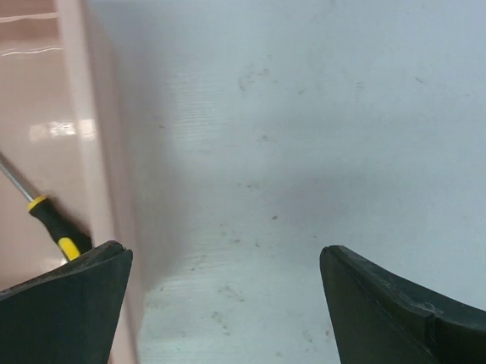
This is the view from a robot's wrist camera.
left or right the screwdriver: left
depth to the screwdriver (cm): 31.9
